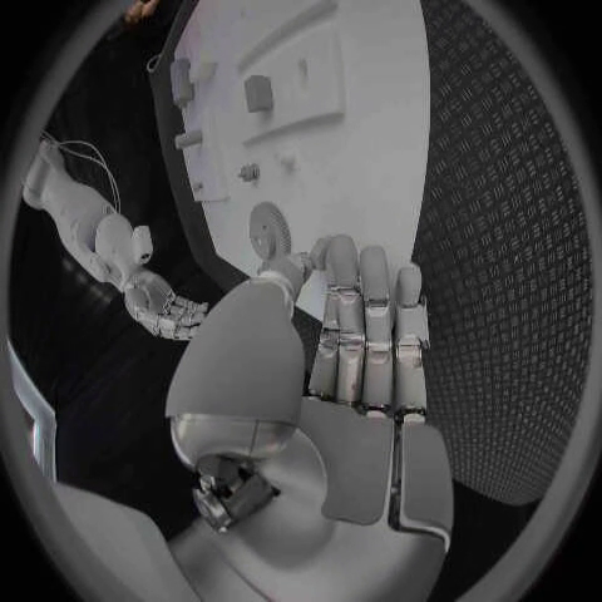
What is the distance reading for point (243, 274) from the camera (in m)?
0.30

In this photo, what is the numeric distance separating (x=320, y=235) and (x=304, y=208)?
0.02 meters

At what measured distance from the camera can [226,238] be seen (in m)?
0.28

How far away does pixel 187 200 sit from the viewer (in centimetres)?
36.4

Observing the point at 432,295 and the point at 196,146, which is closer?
the point at 432,295

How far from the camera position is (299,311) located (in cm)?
23.0

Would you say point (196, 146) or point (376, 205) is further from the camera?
point (196, 146)

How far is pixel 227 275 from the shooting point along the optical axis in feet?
1.24

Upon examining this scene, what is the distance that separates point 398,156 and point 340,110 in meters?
0.04

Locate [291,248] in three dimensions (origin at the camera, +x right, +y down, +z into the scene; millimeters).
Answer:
(-12, -44, 180)

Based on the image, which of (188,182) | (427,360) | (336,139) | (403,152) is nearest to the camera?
(403,152)

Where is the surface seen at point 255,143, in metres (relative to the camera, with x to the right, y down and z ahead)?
(-0.047, -0.123, 0.138)

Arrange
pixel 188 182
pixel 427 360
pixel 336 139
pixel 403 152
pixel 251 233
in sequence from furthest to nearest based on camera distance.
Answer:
pixel 188 182 → pixel 251 233 → pixel 427 360 → pixel 336 139 → pixel 403 152

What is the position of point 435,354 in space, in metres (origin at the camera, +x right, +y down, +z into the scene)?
(0.112, 0.036, 0.117)

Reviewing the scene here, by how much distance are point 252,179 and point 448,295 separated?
192 millimetres

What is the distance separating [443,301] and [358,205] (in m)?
0.08

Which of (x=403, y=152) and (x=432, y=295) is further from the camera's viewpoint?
(x=432, y=295)

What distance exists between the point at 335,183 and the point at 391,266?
63mm

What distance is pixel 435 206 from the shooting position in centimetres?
7.7

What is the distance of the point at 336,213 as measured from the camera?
124 mm

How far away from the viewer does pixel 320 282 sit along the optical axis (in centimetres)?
17.5

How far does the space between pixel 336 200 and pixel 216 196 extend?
19.3 centimetres

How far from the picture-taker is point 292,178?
0.438ft
